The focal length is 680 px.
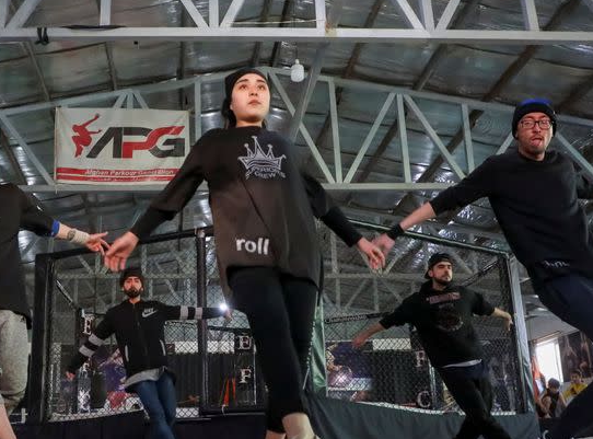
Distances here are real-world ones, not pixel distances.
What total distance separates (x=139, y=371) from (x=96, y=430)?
2.93ft

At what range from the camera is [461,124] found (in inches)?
432

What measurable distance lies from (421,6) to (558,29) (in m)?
3.07

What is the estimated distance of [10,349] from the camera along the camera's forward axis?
9.42ft

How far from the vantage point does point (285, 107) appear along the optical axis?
12.2 metres

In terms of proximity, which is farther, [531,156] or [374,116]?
[374,116]

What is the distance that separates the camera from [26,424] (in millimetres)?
5320

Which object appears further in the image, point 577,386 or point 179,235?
point 577,386

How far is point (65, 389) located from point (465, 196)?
5.20m

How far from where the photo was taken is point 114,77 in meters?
10.2

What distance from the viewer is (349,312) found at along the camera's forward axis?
19.8 metres

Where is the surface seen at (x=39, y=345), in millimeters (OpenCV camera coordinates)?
(-2023, 992, 5255)

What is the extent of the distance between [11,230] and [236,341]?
3.20m

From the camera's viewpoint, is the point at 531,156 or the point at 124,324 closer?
the point at 531,156

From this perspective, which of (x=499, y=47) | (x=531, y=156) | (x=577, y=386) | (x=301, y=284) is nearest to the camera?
(x=301, y=284)

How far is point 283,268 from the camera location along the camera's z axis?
1.96m

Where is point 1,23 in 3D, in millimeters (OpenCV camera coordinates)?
(-2574, -1704, 5981)

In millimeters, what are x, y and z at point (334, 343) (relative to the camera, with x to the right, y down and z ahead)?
(520, 1707, 9241)

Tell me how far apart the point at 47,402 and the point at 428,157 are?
854cm

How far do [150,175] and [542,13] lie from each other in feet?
16.5

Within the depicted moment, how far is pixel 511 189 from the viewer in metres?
2.75

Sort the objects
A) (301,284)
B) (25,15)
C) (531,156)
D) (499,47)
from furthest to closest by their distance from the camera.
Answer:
(499,47), (25,15), (531,156), (301,284)

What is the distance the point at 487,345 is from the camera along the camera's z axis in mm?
6322
